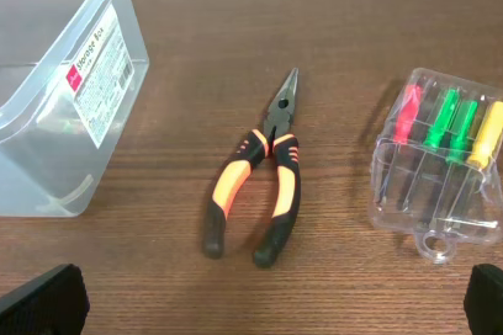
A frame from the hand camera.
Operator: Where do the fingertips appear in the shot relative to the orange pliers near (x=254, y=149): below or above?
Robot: Below
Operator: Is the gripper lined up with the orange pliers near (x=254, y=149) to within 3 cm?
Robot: Nope
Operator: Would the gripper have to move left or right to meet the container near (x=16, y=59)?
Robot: Left
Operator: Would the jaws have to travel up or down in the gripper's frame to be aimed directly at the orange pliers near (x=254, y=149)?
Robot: Down
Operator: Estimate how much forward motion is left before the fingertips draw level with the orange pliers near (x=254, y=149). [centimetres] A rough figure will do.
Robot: 17 cm
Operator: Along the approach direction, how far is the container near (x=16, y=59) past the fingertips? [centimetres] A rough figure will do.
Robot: 30 cm
